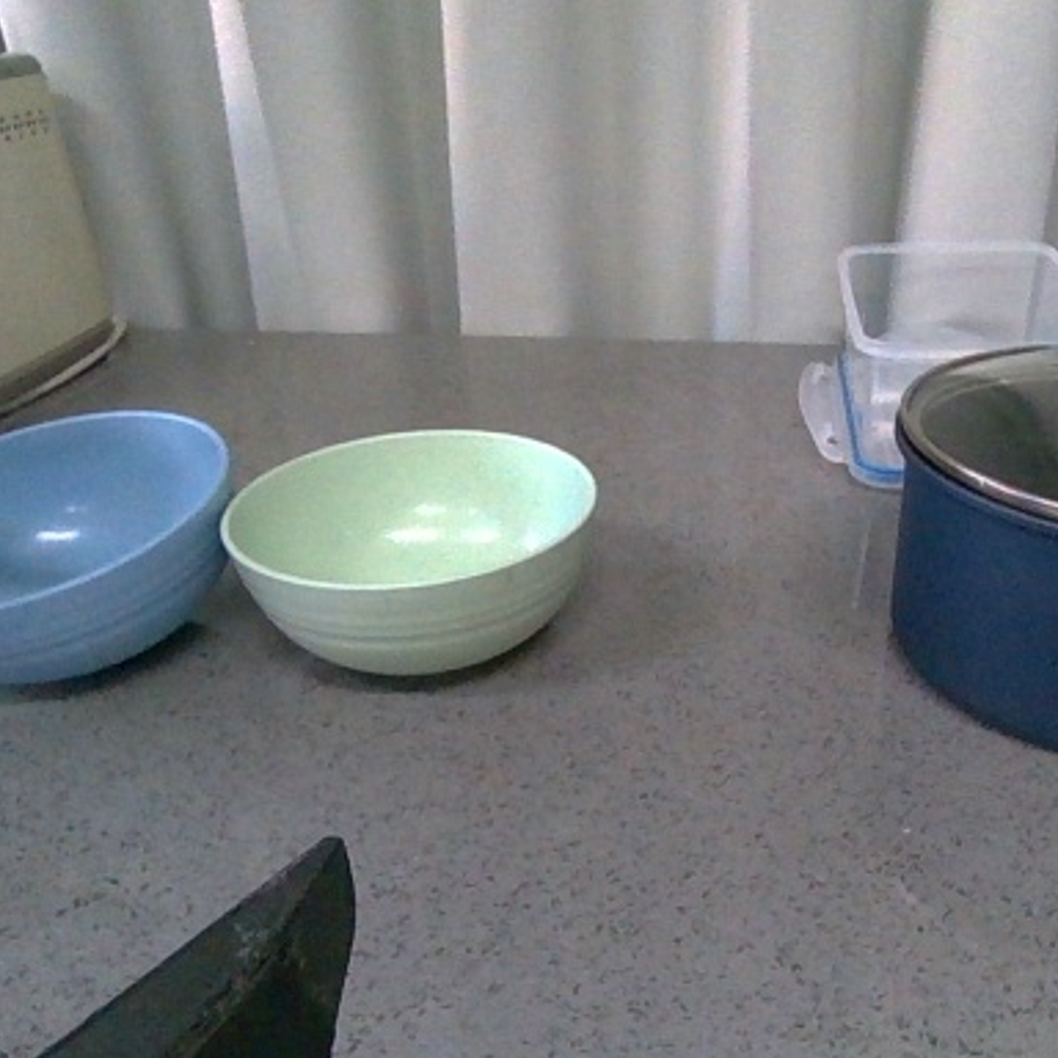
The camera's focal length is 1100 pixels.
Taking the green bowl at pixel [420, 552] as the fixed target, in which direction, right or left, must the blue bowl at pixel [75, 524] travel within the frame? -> right
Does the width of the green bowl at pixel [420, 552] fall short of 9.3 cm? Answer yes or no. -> no
